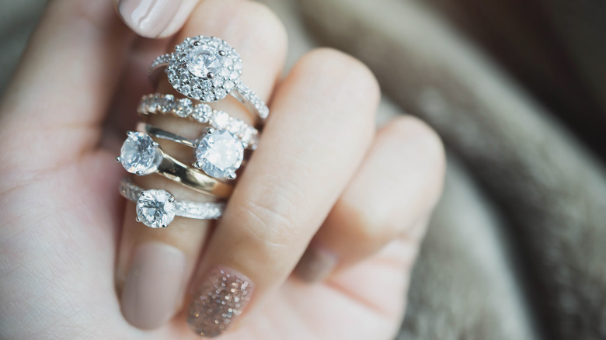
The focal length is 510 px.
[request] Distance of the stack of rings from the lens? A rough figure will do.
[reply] about 3 inches
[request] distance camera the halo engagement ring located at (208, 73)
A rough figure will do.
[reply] about 3 inches
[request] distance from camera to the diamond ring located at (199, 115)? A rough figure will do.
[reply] about 3 inches
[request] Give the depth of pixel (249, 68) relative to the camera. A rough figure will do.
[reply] about 4 inches
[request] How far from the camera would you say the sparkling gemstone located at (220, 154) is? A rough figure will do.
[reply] about 3 inches
